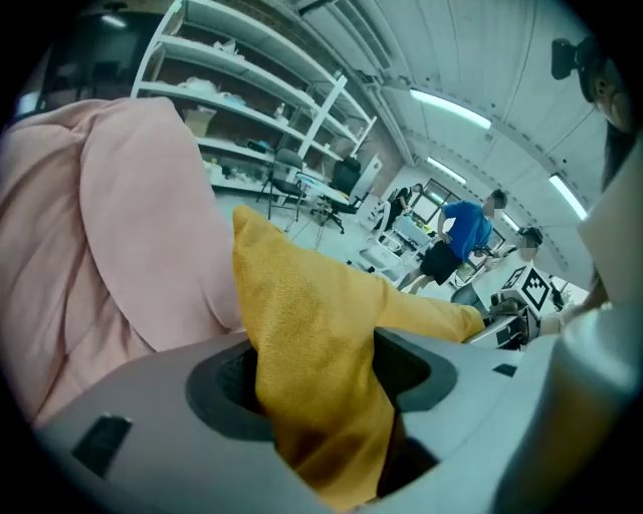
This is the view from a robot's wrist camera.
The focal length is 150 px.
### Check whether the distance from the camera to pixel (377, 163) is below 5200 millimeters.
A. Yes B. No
A

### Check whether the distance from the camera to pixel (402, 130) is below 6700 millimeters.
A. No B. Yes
B

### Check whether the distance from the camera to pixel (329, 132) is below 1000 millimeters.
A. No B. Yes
A

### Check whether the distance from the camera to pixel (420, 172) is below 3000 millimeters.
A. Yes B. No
B

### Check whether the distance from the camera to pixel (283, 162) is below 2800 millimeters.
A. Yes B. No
A

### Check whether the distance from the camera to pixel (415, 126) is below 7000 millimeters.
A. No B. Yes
B

